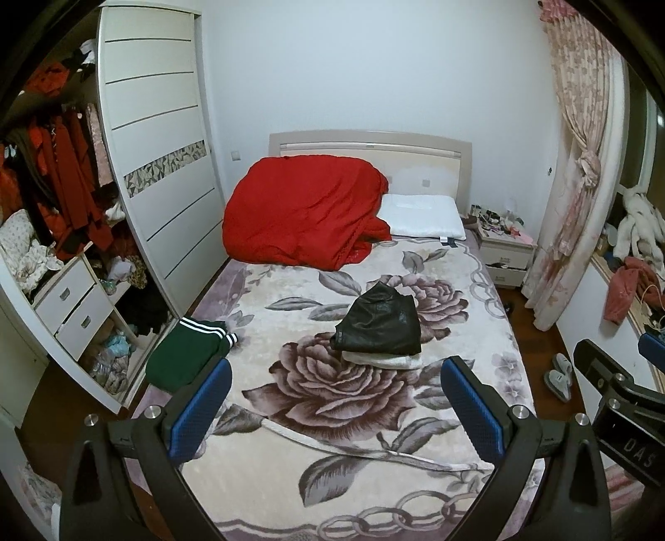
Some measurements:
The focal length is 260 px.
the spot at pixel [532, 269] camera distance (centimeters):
134.0
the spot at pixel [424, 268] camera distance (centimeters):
109.9
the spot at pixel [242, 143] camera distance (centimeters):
148.8
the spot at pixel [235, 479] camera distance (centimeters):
46.2
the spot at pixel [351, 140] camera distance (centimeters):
132.7
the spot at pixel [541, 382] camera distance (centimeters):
98.4
